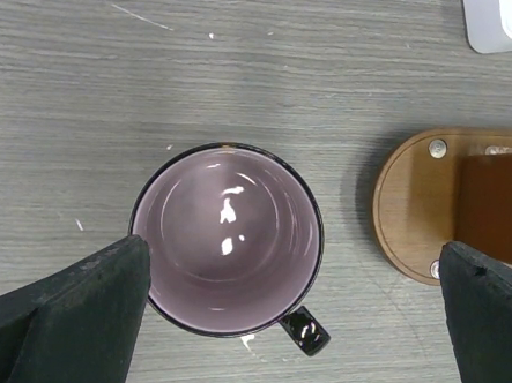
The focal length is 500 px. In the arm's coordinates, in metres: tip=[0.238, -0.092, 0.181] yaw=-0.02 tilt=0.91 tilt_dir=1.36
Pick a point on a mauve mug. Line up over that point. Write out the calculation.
Mauve mug: pixel (224, 216)
Spot straight below the gripper: (239, 223)
Gap right in the picture: about -0.008 m
Gap up in the picture: about 0.004 m
Picture right, in the arm's axes = (cos(yaw), sin(yaw)) = (cos(-0.02), sin(-0.02)) = (1.000, -0.020)
Picture up, in the arm's axes = (-sin(yaw), cos(yaw)) = (0.020, 1.000)
Move = gap right * picture right + gap up * picture up = -0.008 * (1.000, -0.020) + 0.004 * (0.020, 1.000) = (-0.008, 0.004) m
New position = tip + move = (0.238, -0.092) + (-0.008, 0.004) = (0.230, -0.088) m
Length of the move = sqrt((-0.008)^2 + 0.004^2) = 0.009 m
Lined up before moving (within 0.02 m)? 0.009 < 0.02, so yes
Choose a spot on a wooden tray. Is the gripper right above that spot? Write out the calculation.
Wooden tray: pixel (415, 192)
Spot straight below the gripper: (239, 223)
Gap right in the picture: about 0.108 m
Gap up in the picture: about 0.018 m
Picture right, in the arm's axes = (cos(yaw), sin(yaw)) = (cos(-0.02), sin(-0.02)) = (1.000, -0.020)
Picture up, in the arm's axes = (-sin(yaw), cos(yaw)) = (0.020, 1.000)
Move = gap right * picture right + gap up * picture up = 0.108 * (1.000, -0.020) + 0.018 * (0.020, 1.000) = (0.108, 0.016) m
New position = tip + move = (0.238, -0.092) + (0.108, 0.016) = (0.346, -0.076) m
Length of the move = sqrt(0.108^2 + 0.016^2) = 0.109 m
Lined up (within 0.02 m)? 0.109 >= 0.02, so no
